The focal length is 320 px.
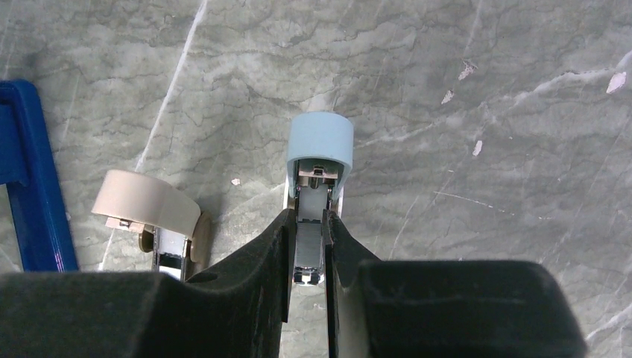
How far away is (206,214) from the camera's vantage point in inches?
6.52

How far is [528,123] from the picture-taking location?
6.62 inches

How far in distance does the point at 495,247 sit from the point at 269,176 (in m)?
0.135

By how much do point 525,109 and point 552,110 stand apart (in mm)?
15

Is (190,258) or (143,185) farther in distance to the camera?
(190,258)

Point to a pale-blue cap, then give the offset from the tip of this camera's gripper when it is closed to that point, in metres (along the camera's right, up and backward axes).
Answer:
(320, 145), offset (0.005, 0.029, 0.048)

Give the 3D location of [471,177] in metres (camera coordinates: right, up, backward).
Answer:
(0.081, 0.000, -0.174)

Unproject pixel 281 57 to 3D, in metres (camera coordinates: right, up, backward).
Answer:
(-0.020, 0.059, -0.159)

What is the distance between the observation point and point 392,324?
3.0 centimetres

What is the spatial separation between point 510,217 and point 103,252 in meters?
0.231

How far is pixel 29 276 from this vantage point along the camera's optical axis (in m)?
0.034

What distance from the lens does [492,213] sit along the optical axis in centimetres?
18.0

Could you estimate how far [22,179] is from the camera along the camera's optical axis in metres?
0.158

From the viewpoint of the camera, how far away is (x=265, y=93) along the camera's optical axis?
163 mm

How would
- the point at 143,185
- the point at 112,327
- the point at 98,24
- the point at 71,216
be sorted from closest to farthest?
1. the point at 112,327
2. the point at 143,185
3. the point at 98,24
4. the point at 71,216

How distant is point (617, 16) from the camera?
157 mm

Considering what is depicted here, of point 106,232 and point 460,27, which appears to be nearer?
point 460,27

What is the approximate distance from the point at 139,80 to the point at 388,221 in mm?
148
